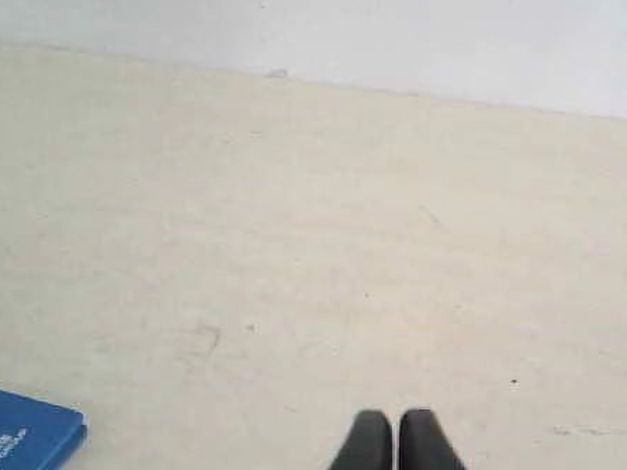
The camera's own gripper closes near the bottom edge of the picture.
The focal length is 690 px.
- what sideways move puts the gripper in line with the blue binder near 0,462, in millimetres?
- 168 mm to the left.
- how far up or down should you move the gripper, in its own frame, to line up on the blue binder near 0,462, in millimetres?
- 106 mm down.
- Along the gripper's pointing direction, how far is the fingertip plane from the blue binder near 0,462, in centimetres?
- About 14.7 cm.
